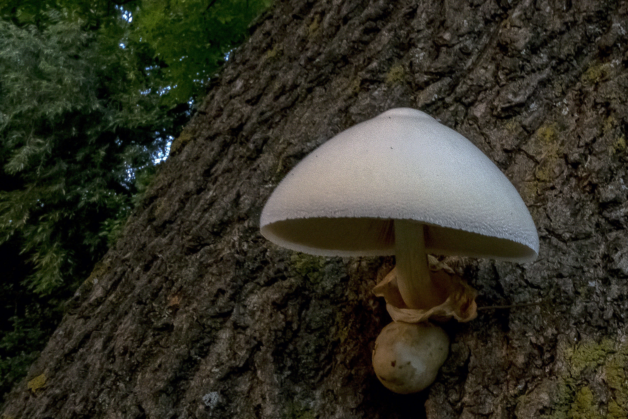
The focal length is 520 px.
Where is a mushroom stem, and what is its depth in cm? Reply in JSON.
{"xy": [414, 267], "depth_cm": 27.5}
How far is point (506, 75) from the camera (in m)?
0.339
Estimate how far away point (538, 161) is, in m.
0.308
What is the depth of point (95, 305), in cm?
37.1
